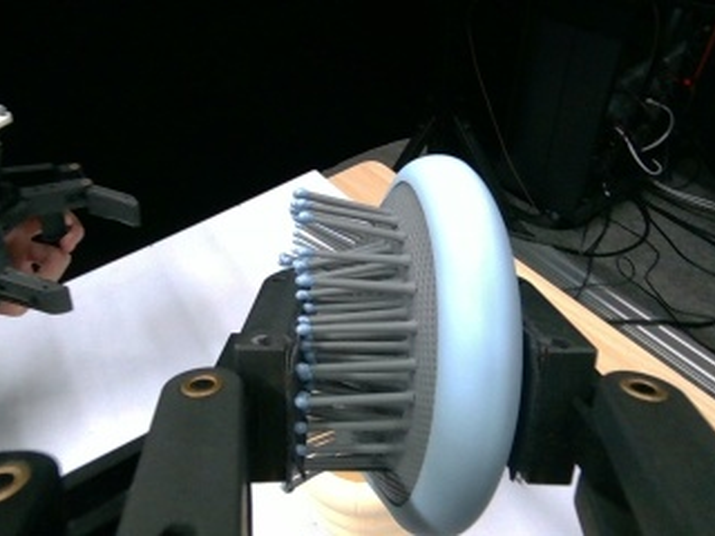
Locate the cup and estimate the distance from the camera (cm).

can't see any cup

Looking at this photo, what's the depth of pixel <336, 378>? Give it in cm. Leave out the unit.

8.1

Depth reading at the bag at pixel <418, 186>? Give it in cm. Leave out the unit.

not in view

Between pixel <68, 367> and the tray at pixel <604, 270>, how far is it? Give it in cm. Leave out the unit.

not in this picture

